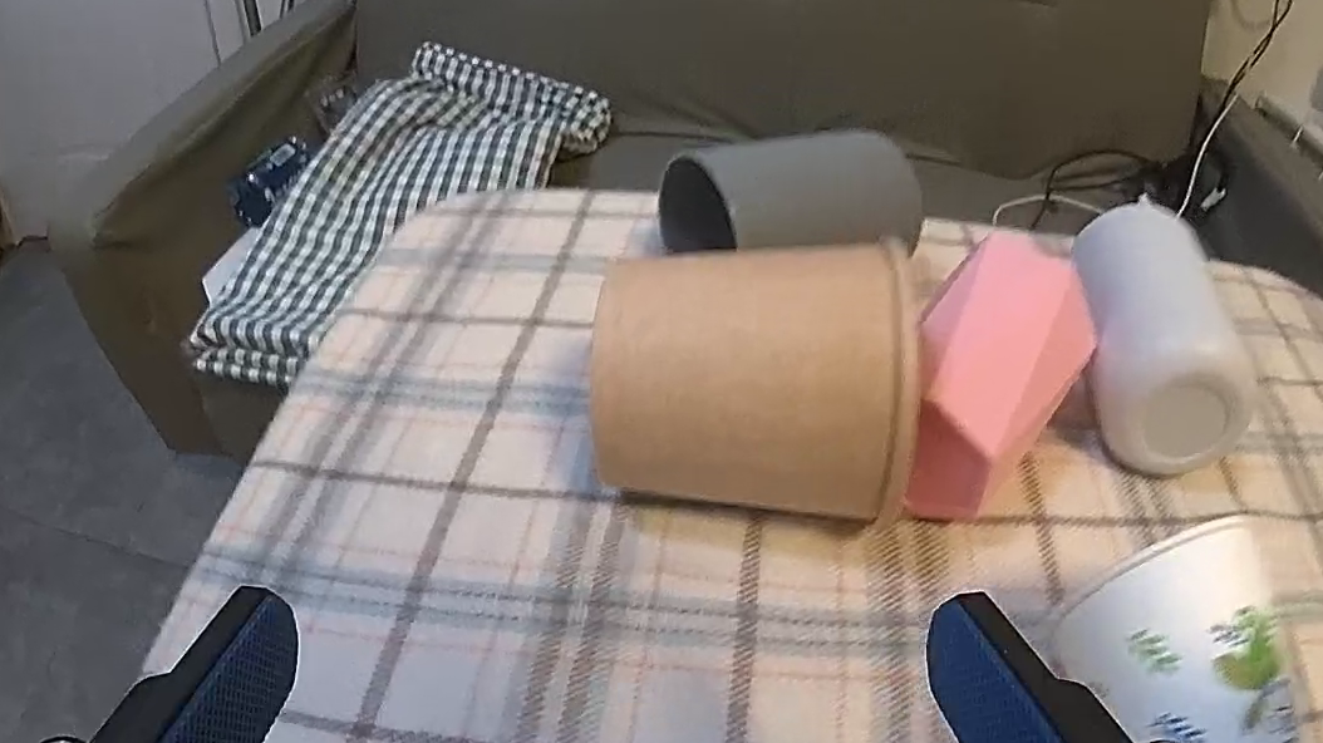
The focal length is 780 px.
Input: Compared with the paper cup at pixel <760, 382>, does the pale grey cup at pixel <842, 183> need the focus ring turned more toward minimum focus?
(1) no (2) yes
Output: 1
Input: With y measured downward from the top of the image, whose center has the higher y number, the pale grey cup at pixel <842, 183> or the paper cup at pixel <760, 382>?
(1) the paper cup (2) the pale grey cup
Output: 1
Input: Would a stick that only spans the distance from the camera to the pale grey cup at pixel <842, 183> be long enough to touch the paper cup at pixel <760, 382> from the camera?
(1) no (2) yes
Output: 2
